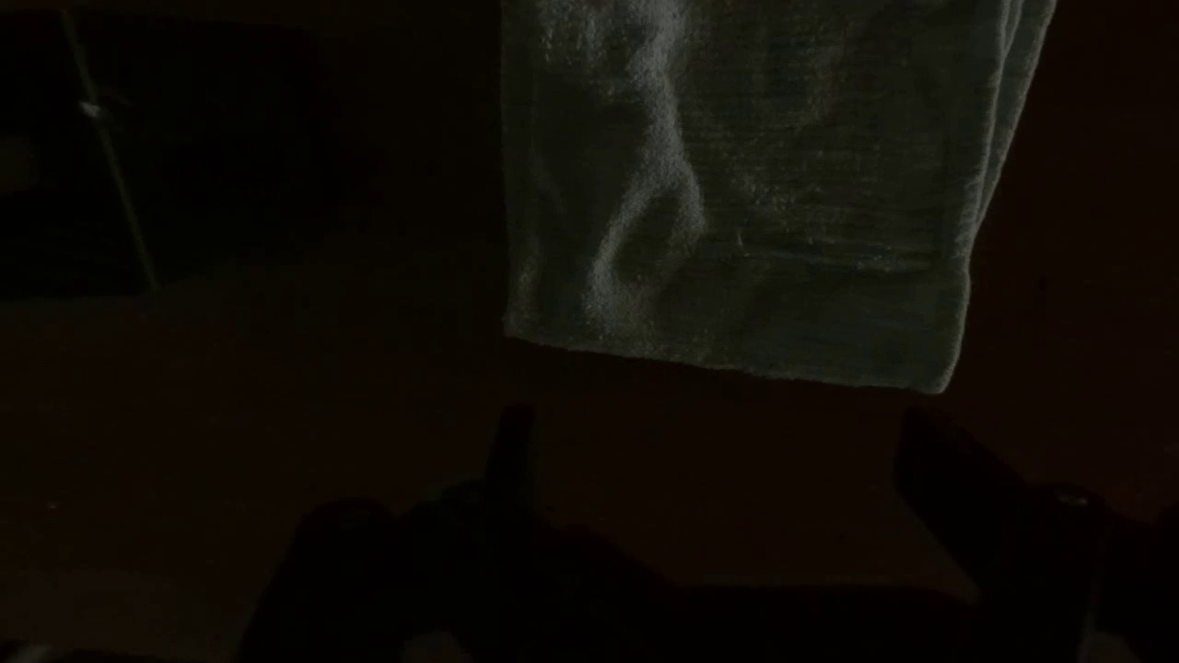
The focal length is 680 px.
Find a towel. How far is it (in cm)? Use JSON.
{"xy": [755, 141], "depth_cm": 28.9}
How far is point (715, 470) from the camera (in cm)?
35.8
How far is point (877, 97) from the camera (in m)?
0.279
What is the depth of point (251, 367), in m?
0.361
